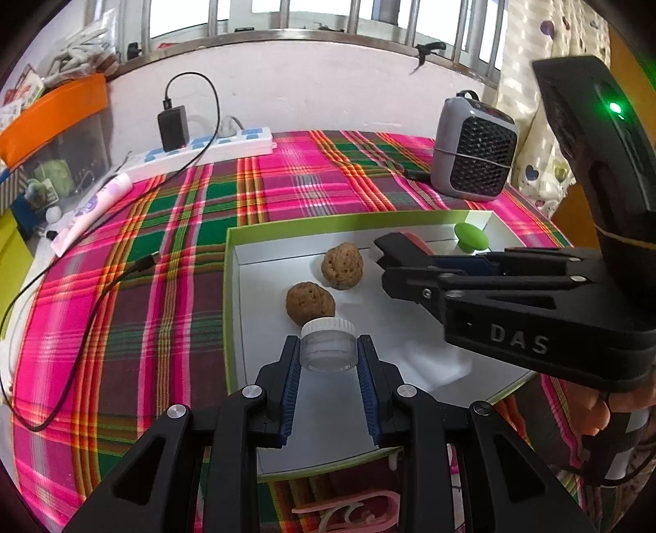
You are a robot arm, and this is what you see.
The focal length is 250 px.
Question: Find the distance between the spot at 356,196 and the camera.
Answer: Roughly 0.258 m.

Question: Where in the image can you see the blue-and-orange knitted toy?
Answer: This image doesn't seem to have a blue-and-orange knitted toy in it.

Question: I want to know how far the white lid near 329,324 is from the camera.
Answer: Maybe 0.111 m.

